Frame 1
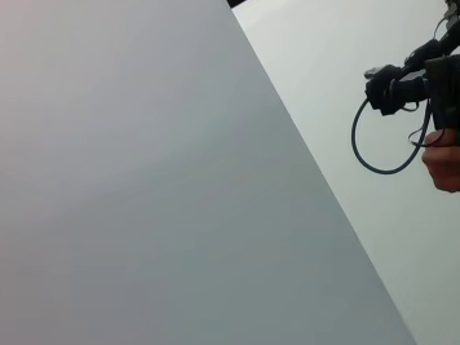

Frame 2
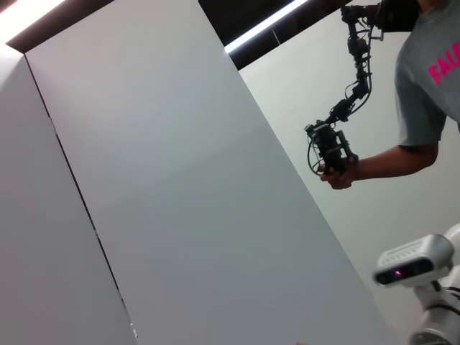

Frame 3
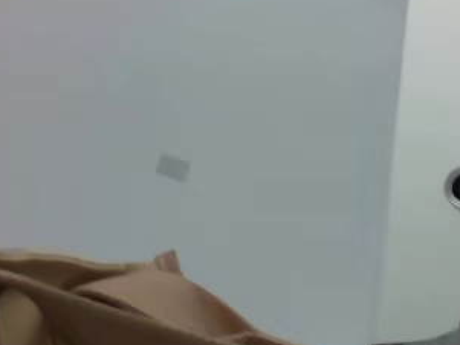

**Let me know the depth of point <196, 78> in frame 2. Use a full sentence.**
In camera coordinates, point <196, 78> in frame 2 has a depth of 891mm.

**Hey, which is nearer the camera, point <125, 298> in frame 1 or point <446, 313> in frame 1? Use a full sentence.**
Of point <125, 298> in frame 1 and point <446, 313> in frame 1, the camera is closer to point <125, 298> in frame 1.

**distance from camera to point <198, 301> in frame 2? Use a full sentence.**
In camera coordinates, point <198, 301> in frame 2 has a depth of 810mm.

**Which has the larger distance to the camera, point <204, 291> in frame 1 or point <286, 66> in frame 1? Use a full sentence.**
Of point <204, 291> in frame 1 and point <286, 66> in frame 1, the more distant from the viewpoint is point <286, 66> in frame 1.

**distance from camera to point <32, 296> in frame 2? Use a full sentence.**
The distance between the lens and point <32, 296> in frame 2 is 658mm.

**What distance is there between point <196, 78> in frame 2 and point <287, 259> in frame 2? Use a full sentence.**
The straight-line distance between point <196, 78> in frame 2 and point <287, 259> in frame 2 is 402mm.

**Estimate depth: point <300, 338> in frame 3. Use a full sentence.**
The camera is separated from point <300, 338> in frame 3 by 861mm.

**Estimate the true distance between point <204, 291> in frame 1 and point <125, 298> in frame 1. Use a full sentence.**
A straight line from point <204, 291> in frame 1 to point <125, 298> in frame 1 would be 85mm long.

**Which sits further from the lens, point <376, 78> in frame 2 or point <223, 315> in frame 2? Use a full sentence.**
Of point <223, 315> in frame 2 and point <376, 78> in frame 2, the more remote from the camera is point <376, 78> in frame 2.

